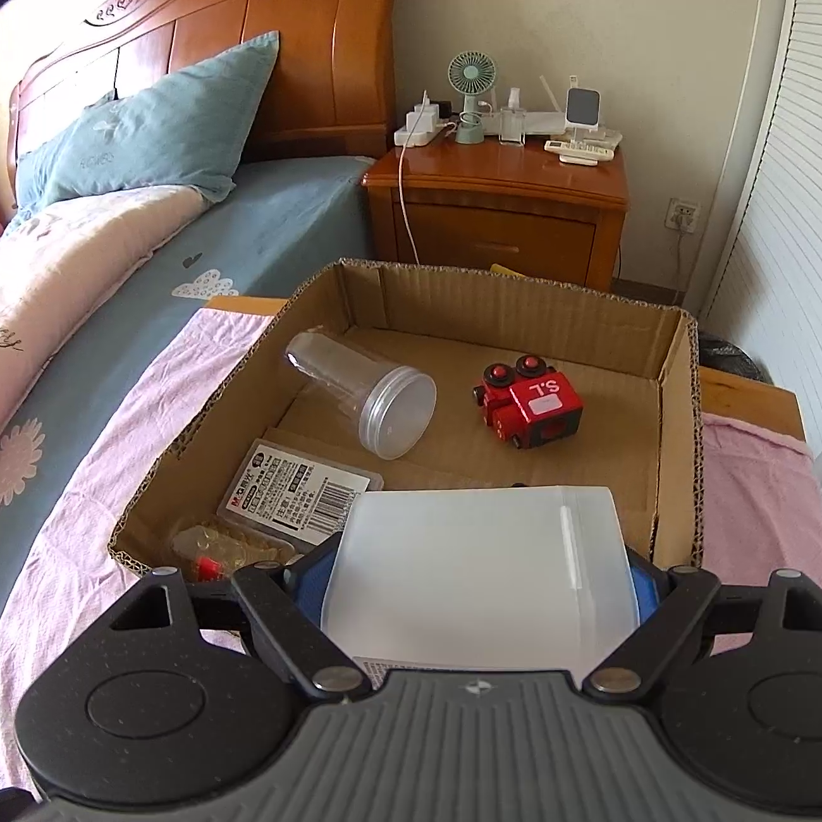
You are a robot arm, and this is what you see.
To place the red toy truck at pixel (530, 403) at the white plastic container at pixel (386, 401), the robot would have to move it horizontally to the left in the image.
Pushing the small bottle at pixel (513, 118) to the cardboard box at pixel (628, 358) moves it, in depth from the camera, closer
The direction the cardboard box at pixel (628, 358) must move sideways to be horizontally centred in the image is left.
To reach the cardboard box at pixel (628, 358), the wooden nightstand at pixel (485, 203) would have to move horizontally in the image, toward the right.
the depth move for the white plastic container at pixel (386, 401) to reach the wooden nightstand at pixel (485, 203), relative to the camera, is farther
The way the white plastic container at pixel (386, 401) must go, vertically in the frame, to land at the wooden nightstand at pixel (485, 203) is up.
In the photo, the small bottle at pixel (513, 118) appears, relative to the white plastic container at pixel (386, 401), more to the right.
